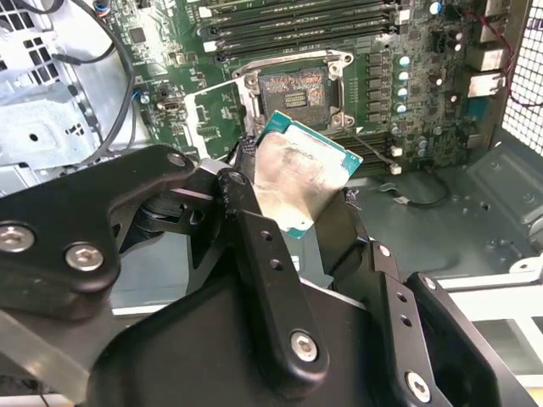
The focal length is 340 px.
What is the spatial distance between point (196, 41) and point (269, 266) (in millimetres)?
253

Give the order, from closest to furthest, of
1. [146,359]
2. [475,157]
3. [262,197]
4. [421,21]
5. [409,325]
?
[146,359]
[409,325]
[262,197]
[421,21]
[475,157]

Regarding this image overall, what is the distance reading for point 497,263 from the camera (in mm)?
226

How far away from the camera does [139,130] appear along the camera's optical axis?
33.6cm

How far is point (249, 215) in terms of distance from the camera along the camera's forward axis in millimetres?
93

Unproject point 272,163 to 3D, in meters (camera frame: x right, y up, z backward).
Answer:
(0.001, 0.016, -0.141)

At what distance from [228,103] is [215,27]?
6.5 centimetres

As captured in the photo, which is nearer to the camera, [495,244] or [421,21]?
[495,244]

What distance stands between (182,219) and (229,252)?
0.024 meters

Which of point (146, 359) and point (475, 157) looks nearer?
point (146, 359)

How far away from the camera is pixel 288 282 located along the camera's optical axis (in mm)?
76

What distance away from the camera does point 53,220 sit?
0.209 feet

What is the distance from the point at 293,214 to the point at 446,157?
0.243 meters

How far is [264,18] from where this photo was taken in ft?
0.858

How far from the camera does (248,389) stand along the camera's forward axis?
57 mm

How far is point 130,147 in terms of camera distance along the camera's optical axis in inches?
13.76

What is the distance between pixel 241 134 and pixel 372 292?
9.77 inches

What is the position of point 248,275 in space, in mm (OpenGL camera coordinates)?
(-5, -17, -75)

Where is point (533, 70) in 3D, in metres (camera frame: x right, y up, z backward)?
(0.181, 0.090, -0.229)

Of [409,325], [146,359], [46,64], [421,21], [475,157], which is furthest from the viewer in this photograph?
[475,157]

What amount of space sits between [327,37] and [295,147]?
175 millimetres

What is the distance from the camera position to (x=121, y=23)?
0.268 metres

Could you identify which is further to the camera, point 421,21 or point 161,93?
point 161,93
